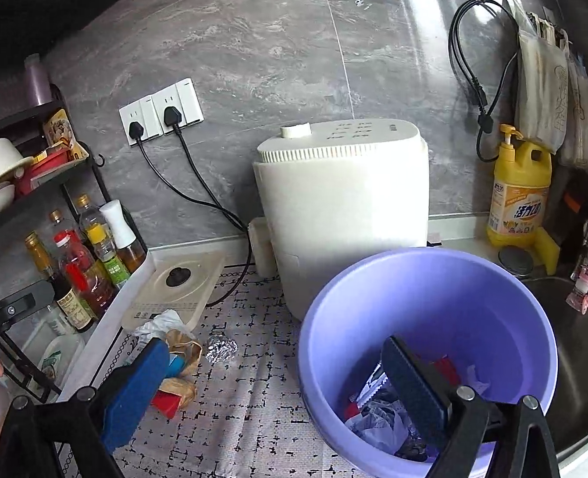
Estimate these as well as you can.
Can you tell how far point <384, 390> is from the camera (mm)? Reply in plain English. Answer: The camera sees point <384, 390> at a depth of 225 millimetres.
how far away is point <73, 195> from the camera in this shot
(Unit: mm) Reply in plain English. Answer: Along the camera's viewing axis, point <73, 195> is 520 millimetres out.
Could you estimate how far point <301, 171> is from the camera (mm)? Reply in plain English. Answer: The depth at point <301, 171> is 250 millimetres.
How far off is point <353, 399> from point <261, 337> (mm)? Reply in plain English. Answer: A straight line from point <261, 337> to point <353, 399> would be 193 millimetres long.
Estimate, in the real 3D scene, the distance from point <73, 195> to point <125, 85>. (Unit: mm) Reply in plain English. Answer: The distance separating point <73, 195> and point <125, 85> is roughly 332 millimetres.
depth from camera for point <261, 337>
(Unit: mm) Reply in plain English. Answer: Point <261, 337> has a depth from the camera of 382 millimetres.
what depth is point <353, 399> at
(Unit: mm) Reply in plain English. Answer: Point <353, 399> has a depth from the camera of 223 millimetres.
